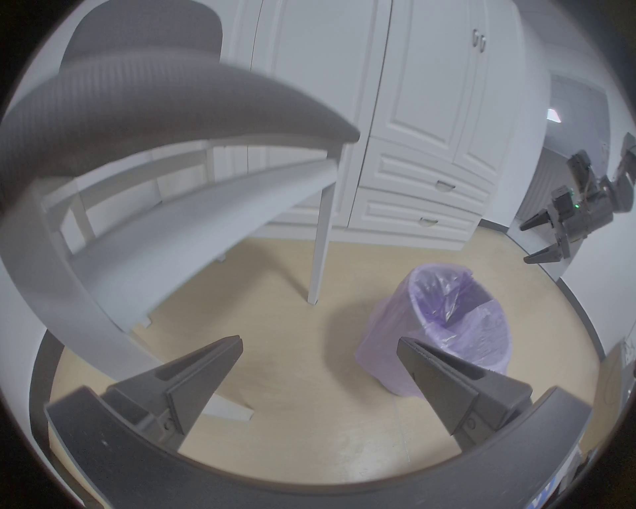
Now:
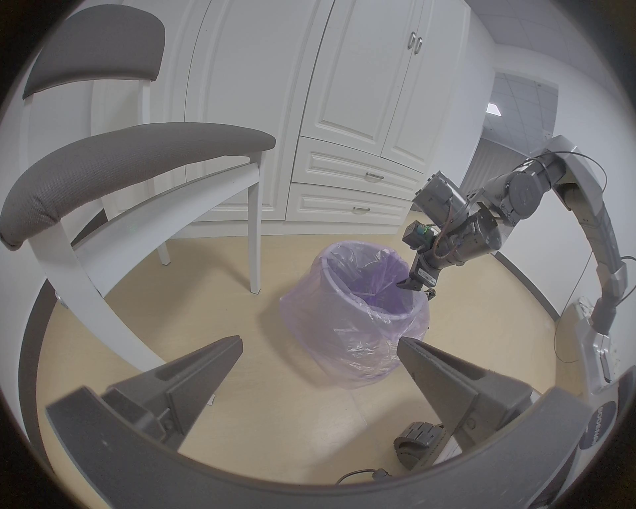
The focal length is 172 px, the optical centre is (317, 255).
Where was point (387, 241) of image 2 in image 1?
[451, 258]
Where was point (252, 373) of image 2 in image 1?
[299, 394]
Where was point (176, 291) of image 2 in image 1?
[228, 290]
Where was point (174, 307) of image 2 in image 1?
[224, 307]
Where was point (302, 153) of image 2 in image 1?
[371, 155]
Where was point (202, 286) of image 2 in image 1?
[256, 288]
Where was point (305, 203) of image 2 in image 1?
[370, 210]
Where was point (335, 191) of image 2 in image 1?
[403, 198]
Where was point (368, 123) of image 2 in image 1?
[440, 125]
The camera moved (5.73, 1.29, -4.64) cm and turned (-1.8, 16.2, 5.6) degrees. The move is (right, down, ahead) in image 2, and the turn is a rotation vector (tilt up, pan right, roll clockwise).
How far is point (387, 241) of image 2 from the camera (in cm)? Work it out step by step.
Same point in image 1: (451, 258)
Lens distortion: too large to triangulate
Depth ≈ 103.1 cm
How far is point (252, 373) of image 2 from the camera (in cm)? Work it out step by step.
Same point in image 1: (299, 394)
Lens distortion: too large to triangulate
Depth ≈ 33.5 cm
